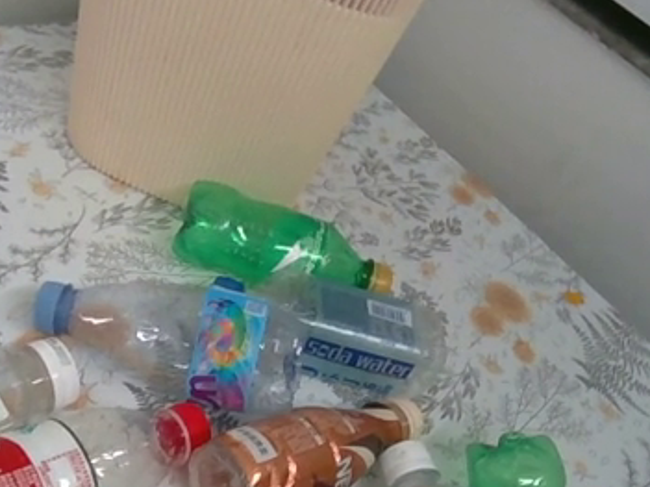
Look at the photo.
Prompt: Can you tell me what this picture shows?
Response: Several empty plastic bottles lie on a surface with a leafy floral pattern, next to a ribbed cream-coloured container.

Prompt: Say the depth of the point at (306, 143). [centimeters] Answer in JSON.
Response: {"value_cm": 52.8}

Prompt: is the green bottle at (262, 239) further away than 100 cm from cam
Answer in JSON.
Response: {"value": false}

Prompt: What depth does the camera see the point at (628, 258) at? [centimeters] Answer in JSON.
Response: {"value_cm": 85.1}

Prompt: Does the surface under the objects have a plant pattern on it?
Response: Yes, it is printed with leaves and flowers.

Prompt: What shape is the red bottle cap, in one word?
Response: Round

